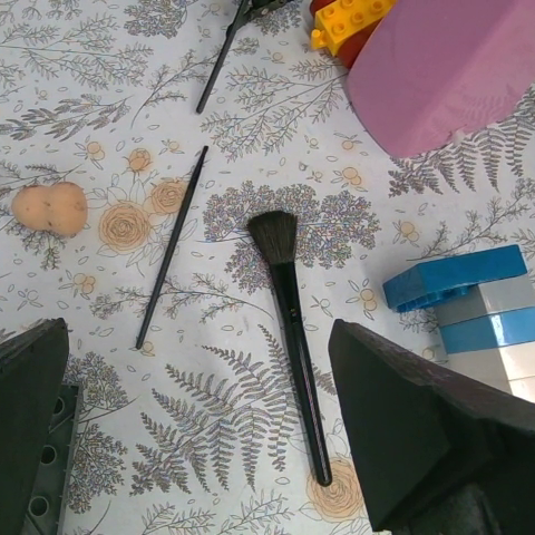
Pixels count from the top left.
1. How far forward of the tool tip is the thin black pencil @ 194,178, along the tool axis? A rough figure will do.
About 8 inches
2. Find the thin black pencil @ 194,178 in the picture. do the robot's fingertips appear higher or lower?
Lower
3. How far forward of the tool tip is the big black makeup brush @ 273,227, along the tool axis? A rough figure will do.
About 6 inches
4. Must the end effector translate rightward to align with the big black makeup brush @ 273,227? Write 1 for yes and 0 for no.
1
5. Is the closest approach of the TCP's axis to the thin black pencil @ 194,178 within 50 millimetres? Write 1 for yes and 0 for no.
0
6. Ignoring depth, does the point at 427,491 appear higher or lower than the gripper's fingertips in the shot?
Lower
